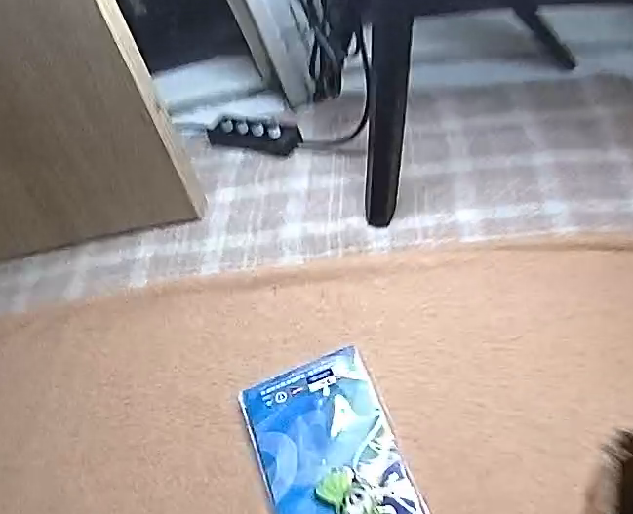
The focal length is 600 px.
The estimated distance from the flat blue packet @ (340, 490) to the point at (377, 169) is 16.9 centimeters.
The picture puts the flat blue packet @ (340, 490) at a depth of 22.6 centimeters.
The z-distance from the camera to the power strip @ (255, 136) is 40.2 centimeters.
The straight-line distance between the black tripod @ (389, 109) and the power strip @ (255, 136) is 12.4 centimeters.
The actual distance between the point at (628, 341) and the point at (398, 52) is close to 17.5 centimeters.
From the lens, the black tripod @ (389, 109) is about 30.6 centimeters away.
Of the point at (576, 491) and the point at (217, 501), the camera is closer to the point at (576, 491).
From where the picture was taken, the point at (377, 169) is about 32.0 centimeters away.
